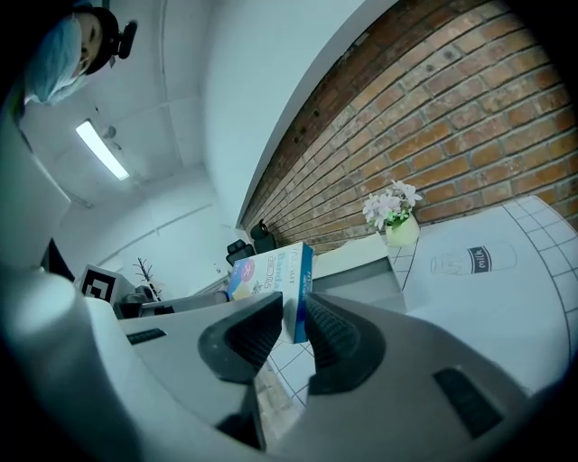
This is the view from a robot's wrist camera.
**Question:** The surface at (322, 283) vs the bandage box at (271, 269): is the first one nearer the camera? Write 1 for yes and 0 for no.
**Answer:** 0

**Question:** distance from camera to the surface at (339, 184) (centimeters)? A rough figure will do. Number only.
**Answer:** 61

**Question:** What's the distance from my viewpoint to the surface at (222, 198) (centimeters)? A rough figure will do. Number only.
**Answer:** 237

**Question:** What's the camera's distance to the surface at (265, 208) (centimeters)? A rough figure will do. Number only.
**Answer:** 141

**Question:** Q: distance between the bandage box at (271, 269) and the surface at (339, 184) (centimeters)? A rough figure will do. Number only.
**Answer:** 59

**Question:** Now find how far the surface at (222, 198) is from the surface at (322, 283). In centimeters, please. A rough figure will do. Number only.
**Answer:** 253

**Question:** Which is closer to the camera if you compare the surface at (313, 208) and the surface at (195, 127)?
**Answer:** surface at (313, 208)

